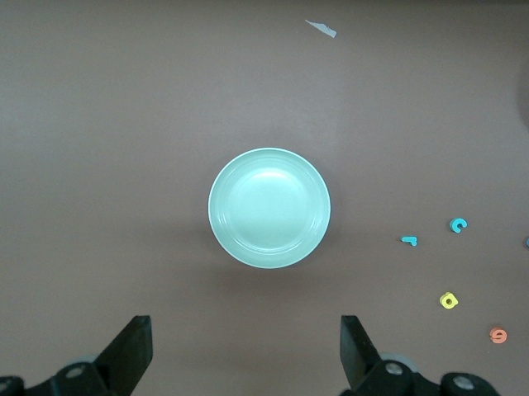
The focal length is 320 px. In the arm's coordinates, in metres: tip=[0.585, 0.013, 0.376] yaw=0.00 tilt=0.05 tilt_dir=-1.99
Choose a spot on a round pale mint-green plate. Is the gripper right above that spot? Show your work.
Round pale mint-green plate: pixel (269, 208)
Going straight down, the gripper lands at: (265, 209)
Gap right in the picture ≈ 0.006 m
Gap up in the picture ≈ 0.001 m
Picture right, in the arm's axes = (cos(yaw), sin(yaw)) = (cos(0.00), sin(0.00)) = (1.000, 0.000)
Picture up, in the arm's axes = (-sin(yaw), cos(yaw)) = (0.000, 1.000)
Move = gap right × picture right + gap up × picture up = 0.006 × (1.000, 0.000) + 0.001 × (0.000, 1.000) = (0.006, 0.001) m
Goal = tip + move = (0.585, 0.013) + (0.006, 0.001) = (0.591, 0.014) m
Length of the move = √(0.006² + 0.001²) = 0.006 m
Lined up (within 0.02 m)? 0.006 < 0.02, so yes
